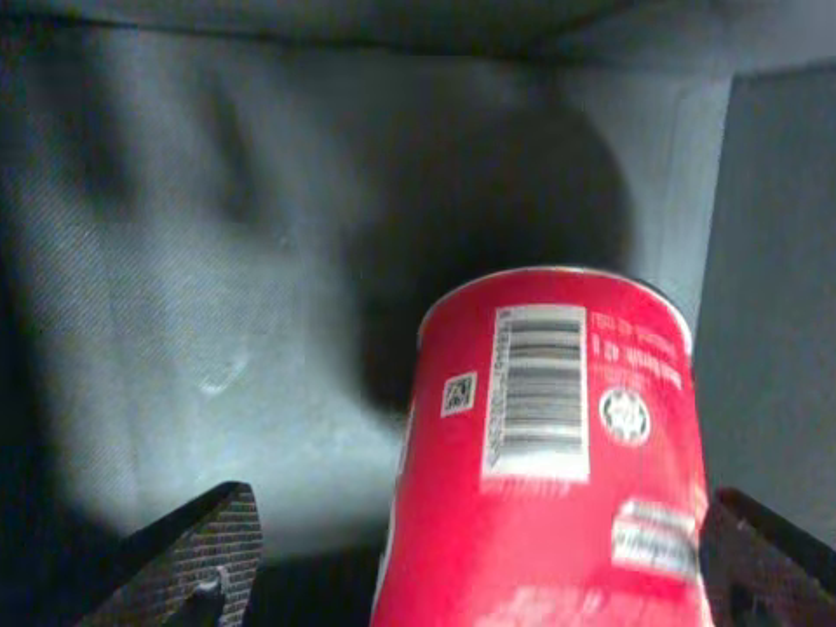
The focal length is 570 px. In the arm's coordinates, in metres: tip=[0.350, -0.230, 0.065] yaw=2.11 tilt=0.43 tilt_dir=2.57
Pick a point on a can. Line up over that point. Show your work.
Can: at (551, 504)
Where the gripper would land: (471, 513)
Offset right in the image ≈ 0.011 m
Offset up in the image ≈ 0.004 m
Image right, in the arm's axes = (cos(yaw), sin(yaw)) = (cos(2.11), sin(2.11)) = (-0.513, 0.858)
Image up, in the arm's axes = (-sin(yaw), cos(yaw)) = (-0.858, -0.513)
Move = offset right × image right + offset up × image up = 0.011 × (-0.513, 0.858) + 0.004 × (-0.858, -0.513) = (-0.009, 0.007) m
New position = tip + move = (0.350, -0.230) + (-0.009, 0.007) = (0.341, -0.223) m
Length of the move = √((-0.009)² + 0.007²) = 0.011 m
Already lined up (within 0.02 m)? 0.011 < 0.02, so yes
